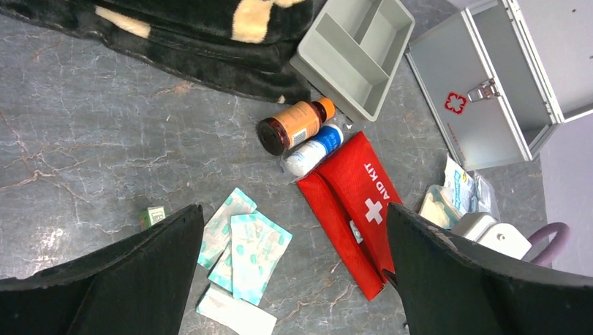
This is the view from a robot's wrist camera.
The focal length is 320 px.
**Question:** The surface at (67, 330) vs the surface at (292, 249): is the first one nearer the camera?
A. No
B. Yes
**Answer:** B.

**Question:** How far off is the surface at (224, 107) from whoever took this picture?
A. 0.533 m
B. 0.362 m
**Answer:** B.

**Question:** Report the depth value at the surface at (435, 82).
A. 0.117 m
B. 0.534 m
C. 0.055 m
D. 0.250 m
**Answer:** B.

